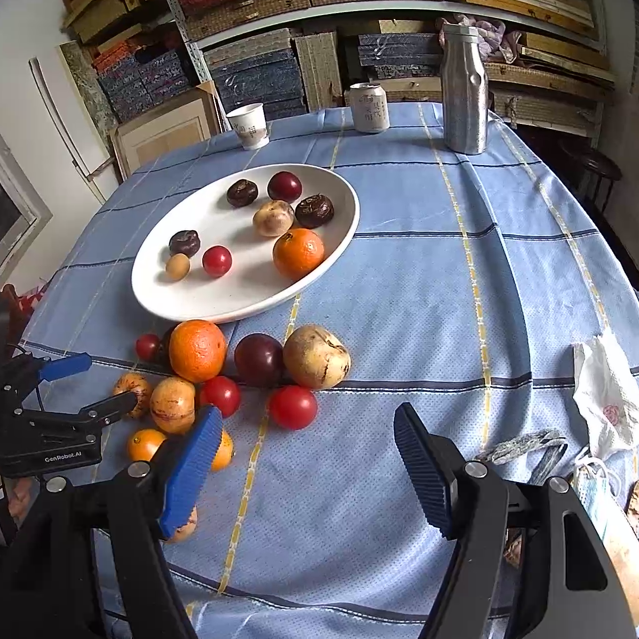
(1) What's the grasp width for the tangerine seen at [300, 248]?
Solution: 4.4 cm.
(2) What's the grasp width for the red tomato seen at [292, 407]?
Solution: 3.0 cm.
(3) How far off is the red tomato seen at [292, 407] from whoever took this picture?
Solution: 19.3 cm.
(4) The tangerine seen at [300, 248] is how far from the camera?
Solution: 24.5 cm.
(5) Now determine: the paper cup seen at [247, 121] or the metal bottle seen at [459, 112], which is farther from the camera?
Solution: The paper cup.
